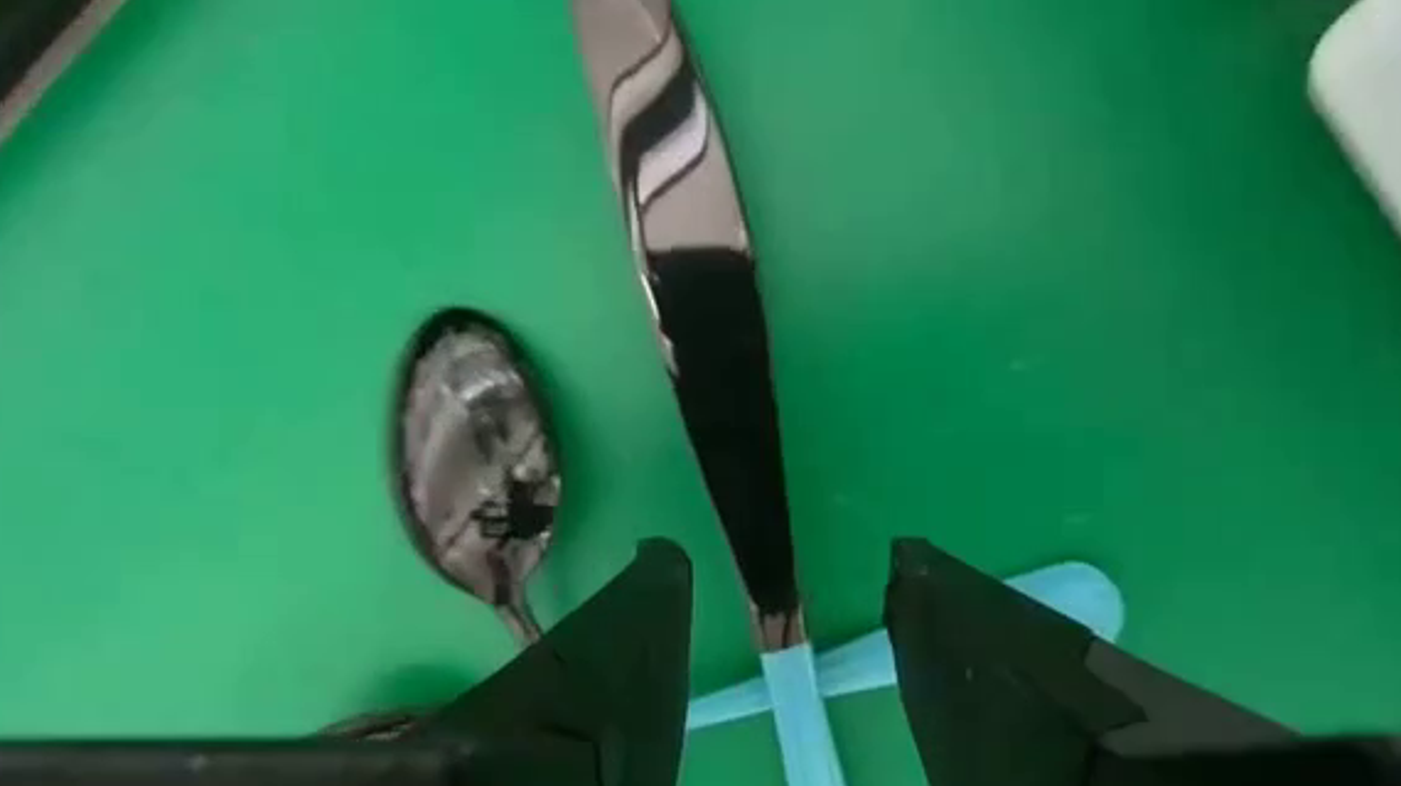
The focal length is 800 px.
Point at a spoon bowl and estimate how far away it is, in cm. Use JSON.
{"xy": [475, 463], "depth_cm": 14.2}
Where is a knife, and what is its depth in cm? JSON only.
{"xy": [709, 315], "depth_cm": 13.7}
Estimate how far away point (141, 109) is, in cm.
15.0
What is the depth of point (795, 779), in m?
0.147
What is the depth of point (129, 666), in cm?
16.4
